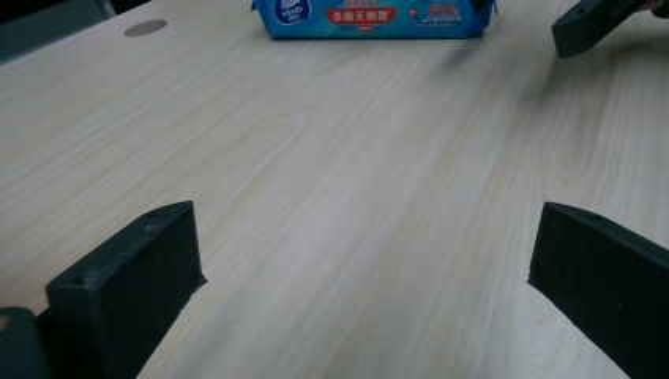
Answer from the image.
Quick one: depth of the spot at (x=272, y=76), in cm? about 28.6 centimetres
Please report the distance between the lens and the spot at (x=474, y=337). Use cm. about 13.0 centimetres
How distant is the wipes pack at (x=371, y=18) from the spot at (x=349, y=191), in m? about 0.184 metres
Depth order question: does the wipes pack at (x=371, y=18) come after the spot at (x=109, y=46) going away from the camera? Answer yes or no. no
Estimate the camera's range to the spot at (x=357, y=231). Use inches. about 6.7 inches
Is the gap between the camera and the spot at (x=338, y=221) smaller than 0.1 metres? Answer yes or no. no
